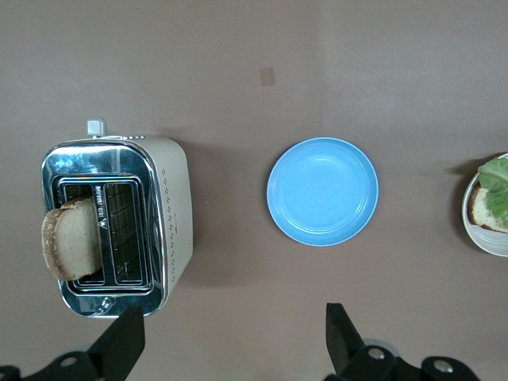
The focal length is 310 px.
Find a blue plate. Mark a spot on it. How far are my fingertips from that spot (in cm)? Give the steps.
Where the fingertips would meet: at (237, 310), depth: about 16.4 cm
Blue plate: at (323, 186), depth: about 56.2 cm
Forward = object depth - fingertip depth = 56.2 - 16.4 = 39.8 cm
Right of the fingertips: about 13.2 cm
Down from the fingertips: about -7.5 cm
Distance = sqrt(forward^2 + right^2 + down^2) = sqrt(39.8^2 + 13.2^2 + (-7.5)^2) = 42.6 cm
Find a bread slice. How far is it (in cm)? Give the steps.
Location: (71, 248)
Opposite edges: (66, 203), (74, 279)
Span in pixels = sqrt((74 - 66)^2 + (279 - 203)^2) = 76 px
Physical span: about 9.6 cm
Depth = focal length * physical span / span in pixels = 310 * 9.6 / 76 = 39.2 cm
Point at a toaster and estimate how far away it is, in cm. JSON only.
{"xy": [135, 176], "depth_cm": 38.6}
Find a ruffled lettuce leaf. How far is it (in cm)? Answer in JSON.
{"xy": [493, 178], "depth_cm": 53.2}
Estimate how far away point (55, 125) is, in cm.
55.5
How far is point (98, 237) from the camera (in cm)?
42.2
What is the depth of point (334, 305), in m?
0.145
